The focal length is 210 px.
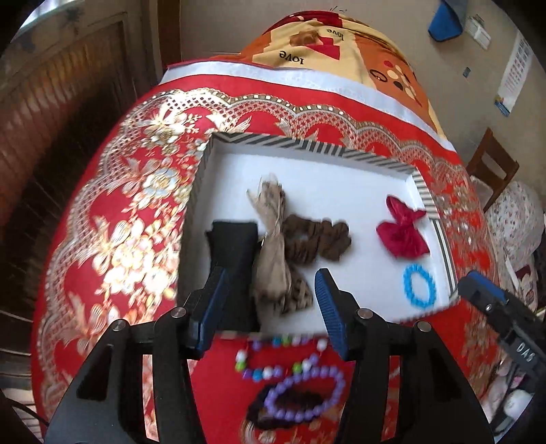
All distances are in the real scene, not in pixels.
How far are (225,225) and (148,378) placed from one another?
0.571 ft

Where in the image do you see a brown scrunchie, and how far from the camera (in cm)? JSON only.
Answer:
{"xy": [317, 243], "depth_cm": 20.9}

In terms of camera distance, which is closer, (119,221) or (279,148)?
(119,221)

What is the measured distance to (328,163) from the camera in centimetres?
29.0

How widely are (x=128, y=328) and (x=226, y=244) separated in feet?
0.389

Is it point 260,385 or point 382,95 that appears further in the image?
point 382,95

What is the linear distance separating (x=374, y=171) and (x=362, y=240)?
131 millimetres

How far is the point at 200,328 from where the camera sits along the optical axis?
0.071 meters

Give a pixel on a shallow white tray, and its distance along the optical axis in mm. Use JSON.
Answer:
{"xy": [301, 164], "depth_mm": 281}

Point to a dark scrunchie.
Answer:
(290, 409)

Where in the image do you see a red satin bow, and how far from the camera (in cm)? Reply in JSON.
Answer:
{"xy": [401, 231], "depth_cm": 23.1}

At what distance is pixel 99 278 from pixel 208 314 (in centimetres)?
18.8

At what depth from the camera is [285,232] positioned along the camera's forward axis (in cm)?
20.1

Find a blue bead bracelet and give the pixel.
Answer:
(419, 286)

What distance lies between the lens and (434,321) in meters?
0.198

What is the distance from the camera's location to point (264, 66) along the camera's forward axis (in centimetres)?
31.8

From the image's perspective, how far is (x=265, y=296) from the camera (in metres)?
0.172

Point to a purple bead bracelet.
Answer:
[306,397]

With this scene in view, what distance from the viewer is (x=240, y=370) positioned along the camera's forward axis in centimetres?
15.4

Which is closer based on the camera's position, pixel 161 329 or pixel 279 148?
pixel 161 329

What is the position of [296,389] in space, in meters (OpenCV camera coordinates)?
(0.023, 0.148, 0.144)

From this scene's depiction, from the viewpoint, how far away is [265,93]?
311 mm

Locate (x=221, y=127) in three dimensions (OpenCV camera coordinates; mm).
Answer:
(-75, -146, 292)
